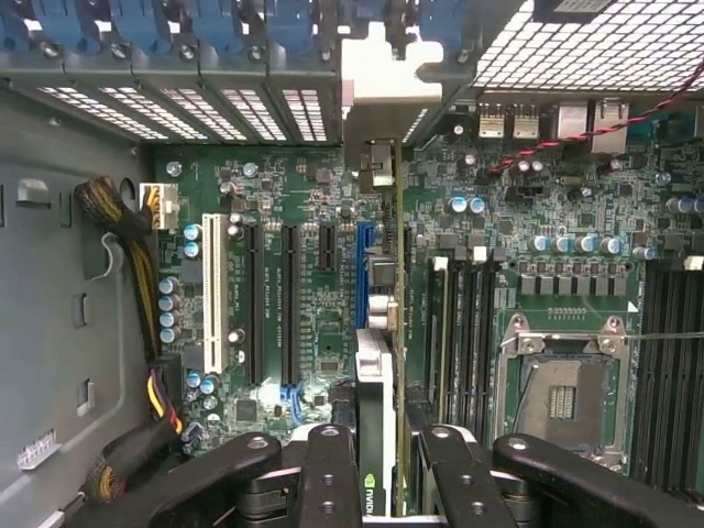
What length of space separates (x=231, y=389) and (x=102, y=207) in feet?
0.410

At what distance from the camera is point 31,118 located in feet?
0.499

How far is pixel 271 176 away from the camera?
23.7cm

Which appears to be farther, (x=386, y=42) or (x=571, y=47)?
(x=571, y=47)

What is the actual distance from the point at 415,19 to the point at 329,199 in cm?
12.4

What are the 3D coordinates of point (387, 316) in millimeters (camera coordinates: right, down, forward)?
(13, 16, 149)

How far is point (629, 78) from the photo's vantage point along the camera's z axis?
7.22 inches

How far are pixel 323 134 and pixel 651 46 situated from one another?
0.440 ft

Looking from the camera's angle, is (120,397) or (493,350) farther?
(493,350)

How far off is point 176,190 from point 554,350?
23.0 centimetres

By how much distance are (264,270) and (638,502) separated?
0.196m

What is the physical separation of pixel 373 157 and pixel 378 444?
0.288ft

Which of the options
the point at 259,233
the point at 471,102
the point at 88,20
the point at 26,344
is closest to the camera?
the point at 88,20

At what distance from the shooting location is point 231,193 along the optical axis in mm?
234

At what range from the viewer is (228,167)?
23.6cm

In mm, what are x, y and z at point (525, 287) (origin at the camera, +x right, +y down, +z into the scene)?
(95, 10, 236)

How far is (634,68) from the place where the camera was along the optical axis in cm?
17.2

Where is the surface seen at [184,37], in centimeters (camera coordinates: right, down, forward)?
(-4.9, -6.8, 12.5)

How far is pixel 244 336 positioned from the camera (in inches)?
9.60

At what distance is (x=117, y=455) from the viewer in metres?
0.182

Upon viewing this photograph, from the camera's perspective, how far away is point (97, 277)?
0.634ft

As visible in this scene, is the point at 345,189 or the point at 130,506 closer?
the point at 130,506

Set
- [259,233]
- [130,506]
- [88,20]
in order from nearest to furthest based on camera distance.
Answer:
[130,506]
[88,20]
[259,233]
